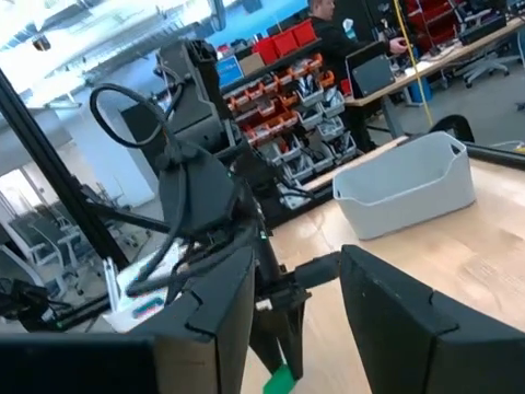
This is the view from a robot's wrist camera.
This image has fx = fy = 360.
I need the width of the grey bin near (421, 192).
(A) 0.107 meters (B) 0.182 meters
B
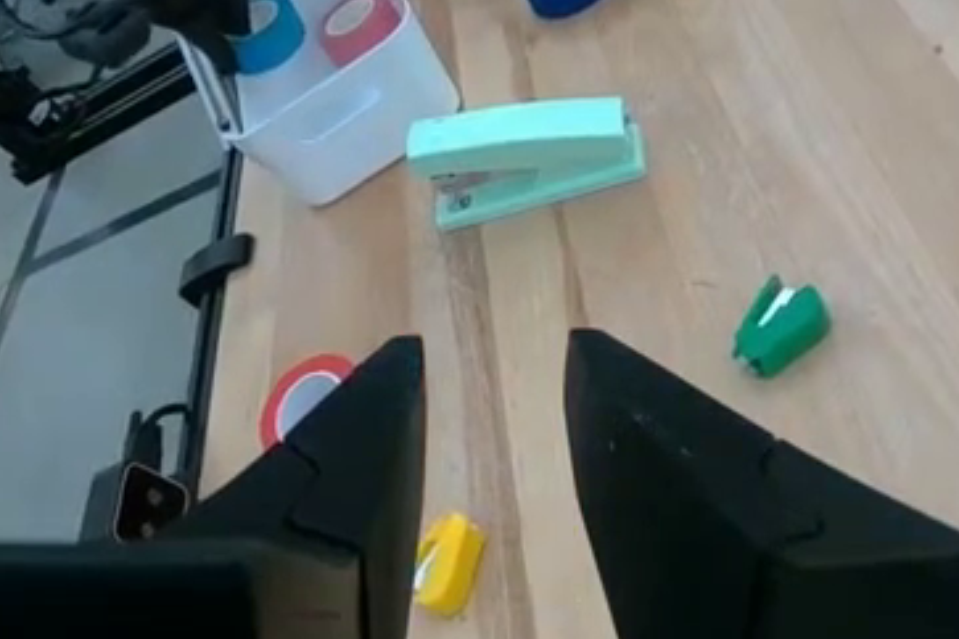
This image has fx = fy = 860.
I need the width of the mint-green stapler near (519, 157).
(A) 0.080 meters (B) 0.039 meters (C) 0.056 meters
C
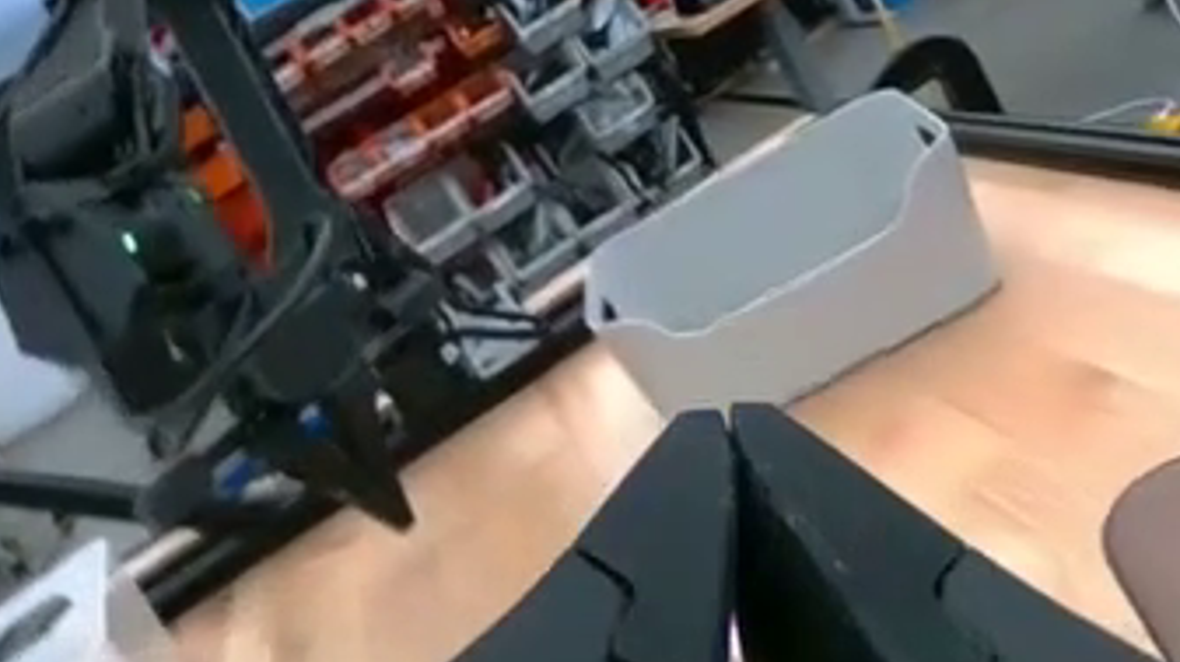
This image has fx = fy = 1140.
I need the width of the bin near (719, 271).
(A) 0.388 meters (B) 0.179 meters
B
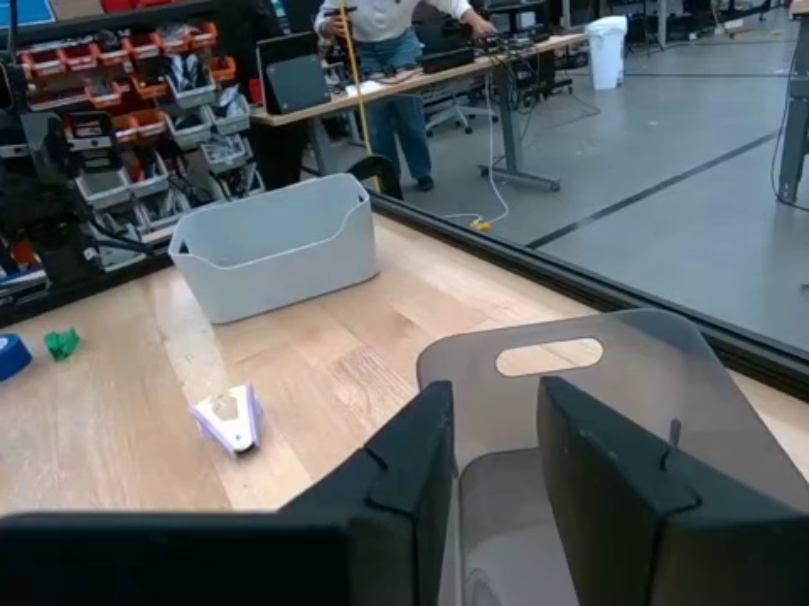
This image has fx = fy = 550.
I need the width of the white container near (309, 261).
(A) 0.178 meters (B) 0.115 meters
A
